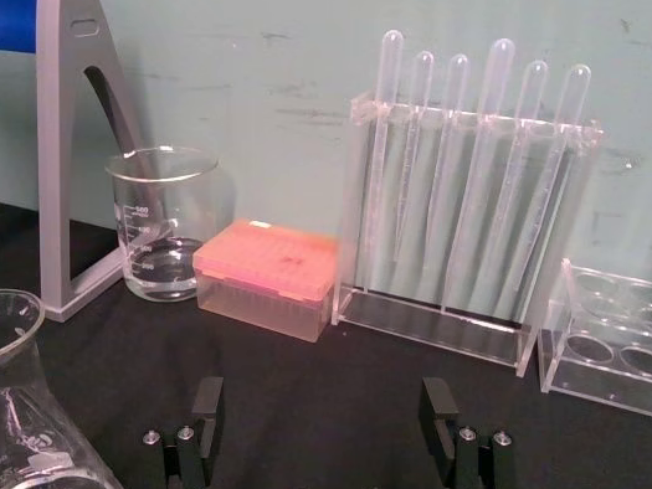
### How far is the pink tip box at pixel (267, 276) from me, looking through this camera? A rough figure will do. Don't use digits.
thirty-nine centimetres

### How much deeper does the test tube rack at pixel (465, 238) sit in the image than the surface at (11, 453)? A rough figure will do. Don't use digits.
twenty-four centimetres

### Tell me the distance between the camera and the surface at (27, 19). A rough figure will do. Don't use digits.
thirty-four centimetres

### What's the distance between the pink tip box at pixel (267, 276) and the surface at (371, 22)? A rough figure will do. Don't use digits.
twenty-one centimetres

